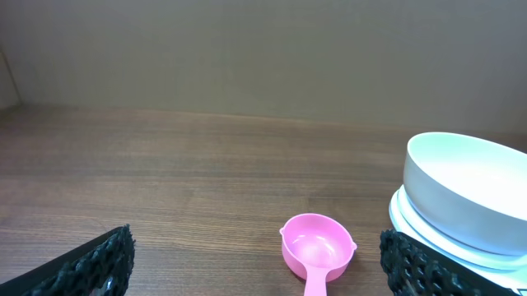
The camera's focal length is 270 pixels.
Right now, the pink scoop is two hundred twenty-eight millimetres from the gripper tips.
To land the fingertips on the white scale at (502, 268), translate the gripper two hundred thirty-eight millimetres right, one hundred fifty-one millimetres down and one hundred fourteen millimetres forward.
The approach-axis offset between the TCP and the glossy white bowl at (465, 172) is two hundred thirty-seven millimetres.
